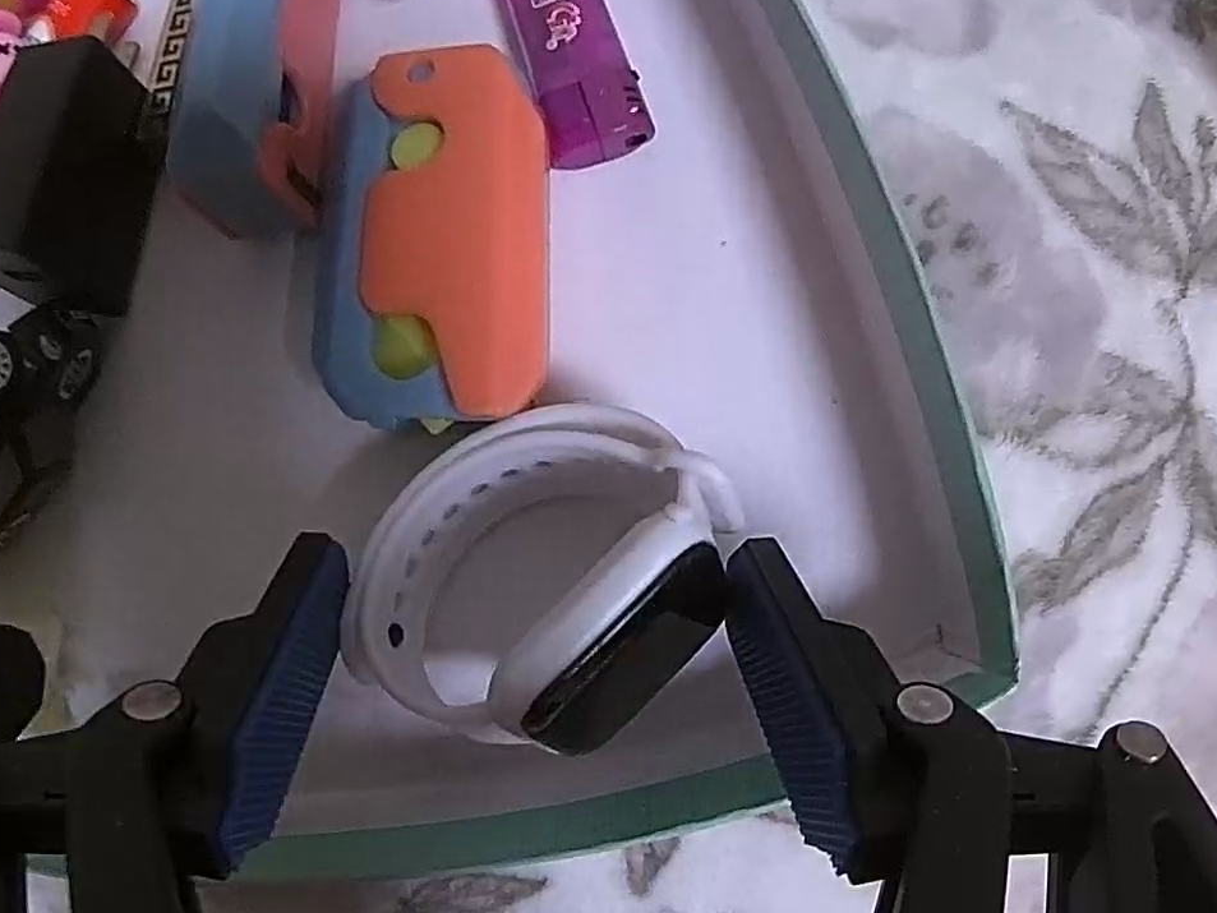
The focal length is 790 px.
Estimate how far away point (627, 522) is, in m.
0.132
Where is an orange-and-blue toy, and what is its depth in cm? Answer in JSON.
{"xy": [430, 298], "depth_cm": 12.9}
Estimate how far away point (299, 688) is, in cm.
9.3
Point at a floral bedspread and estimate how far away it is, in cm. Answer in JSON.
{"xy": [1083, 124], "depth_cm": 14.4}
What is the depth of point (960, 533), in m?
0.112
